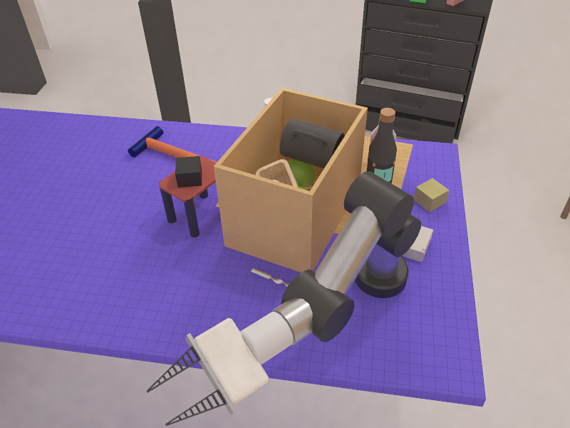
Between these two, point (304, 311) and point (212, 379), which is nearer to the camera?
point (212, 379)

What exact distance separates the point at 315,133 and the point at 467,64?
5.810 feet

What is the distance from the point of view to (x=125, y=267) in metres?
1.142

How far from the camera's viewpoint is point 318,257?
1132 mm

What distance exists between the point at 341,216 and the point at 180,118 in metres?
1.614

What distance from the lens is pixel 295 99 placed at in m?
1.213

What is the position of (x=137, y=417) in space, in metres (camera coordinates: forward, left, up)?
(1.834, 0.493, -0.679)

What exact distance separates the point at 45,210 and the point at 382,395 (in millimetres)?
1242

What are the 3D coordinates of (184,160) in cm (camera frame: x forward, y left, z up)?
(115.4, 21.0, 11.3)

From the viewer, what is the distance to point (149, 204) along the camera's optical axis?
4.192 ft

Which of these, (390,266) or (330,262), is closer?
(330,262)

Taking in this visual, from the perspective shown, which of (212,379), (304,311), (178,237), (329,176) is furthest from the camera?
(178,237)

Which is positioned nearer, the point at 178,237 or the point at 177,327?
the point at 177,327

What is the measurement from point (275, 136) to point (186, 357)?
20.69 inches

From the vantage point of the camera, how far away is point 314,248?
1083 millimetres

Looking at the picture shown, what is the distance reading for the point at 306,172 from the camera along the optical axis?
3.826 ft

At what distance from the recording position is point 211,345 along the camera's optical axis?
78.5 centimetres

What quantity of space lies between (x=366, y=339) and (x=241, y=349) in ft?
0.994

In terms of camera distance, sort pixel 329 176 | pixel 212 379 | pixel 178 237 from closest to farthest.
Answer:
pixel 212 379
pixel 329 176
pixel 178 237

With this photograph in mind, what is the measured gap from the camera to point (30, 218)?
4.101ft

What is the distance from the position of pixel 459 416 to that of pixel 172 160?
125.4cm

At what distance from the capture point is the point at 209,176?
3.845 ft

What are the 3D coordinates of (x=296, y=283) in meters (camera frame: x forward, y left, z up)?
(0.858, -0.018, -0.109)
